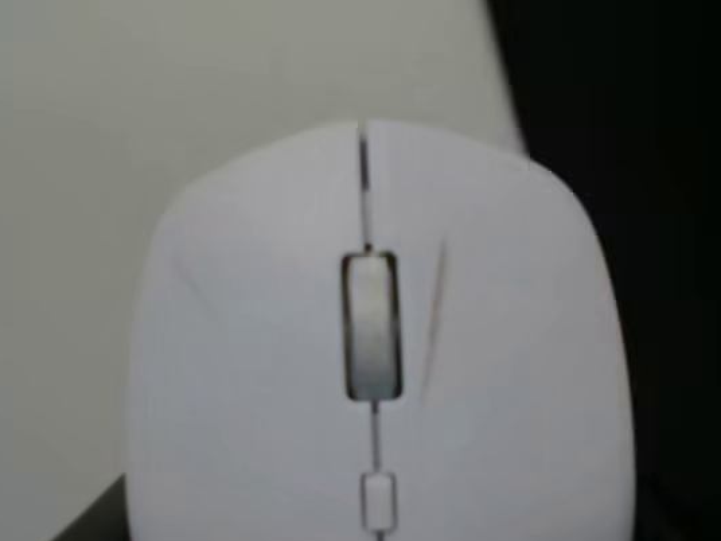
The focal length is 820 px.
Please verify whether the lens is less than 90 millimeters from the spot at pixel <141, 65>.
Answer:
no
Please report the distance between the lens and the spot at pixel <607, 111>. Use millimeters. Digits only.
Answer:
180
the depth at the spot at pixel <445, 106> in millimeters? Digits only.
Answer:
183
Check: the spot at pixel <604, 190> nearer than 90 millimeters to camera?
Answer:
no
